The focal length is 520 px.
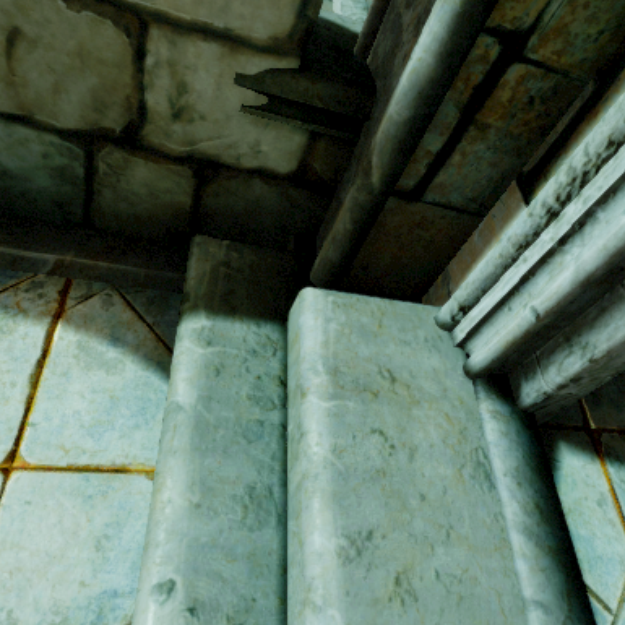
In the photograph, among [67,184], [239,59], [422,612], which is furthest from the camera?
[67,184]

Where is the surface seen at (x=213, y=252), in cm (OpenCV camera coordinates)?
(-30, -19, 163)

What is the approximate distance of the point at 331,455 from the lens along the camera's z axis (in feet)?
3.81

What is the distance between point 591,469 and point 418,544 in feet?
2.21

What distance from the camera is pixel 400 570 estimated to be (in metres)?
1.07

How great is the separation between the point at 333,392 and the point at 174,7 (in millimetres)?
956

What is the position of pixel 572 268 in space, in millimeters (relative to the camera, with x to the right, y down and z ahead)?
(543, -93, 1028)

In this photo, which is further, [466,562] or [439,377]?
[439,377]

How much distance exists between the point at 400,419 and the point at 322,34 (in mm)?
1181

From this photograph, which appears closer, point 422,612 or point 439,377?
point 422,612

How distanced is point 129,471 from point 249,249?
719 mm

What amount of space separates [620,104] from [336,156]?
2.70 feet

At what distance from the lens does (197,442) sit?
1305 millimetres

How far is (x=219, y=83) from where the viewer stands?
1.34 meters

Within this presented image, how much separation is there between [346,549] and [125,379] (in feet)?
2.82

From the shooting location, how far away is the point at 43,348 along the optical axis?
1.58 metres

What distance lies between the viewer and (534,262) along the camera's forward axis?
3.70 feet

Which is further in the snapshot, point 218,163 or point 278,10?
point 218,163

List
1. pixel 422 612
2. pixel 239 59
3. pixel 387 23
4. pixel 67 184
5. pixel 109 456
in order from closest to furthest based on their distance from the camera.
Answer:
pixel 422 612 < pixel 239 59 < pixel 387 23 < pixel 109 456 < pixel 67 184

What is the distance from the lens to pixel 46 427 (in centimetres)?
147

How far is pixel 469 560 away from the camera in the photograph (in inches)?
44.0

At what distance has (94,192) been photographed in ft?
5.44

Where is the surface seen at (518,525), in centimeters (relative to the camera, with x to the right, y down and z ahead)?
(48, 48, 118)
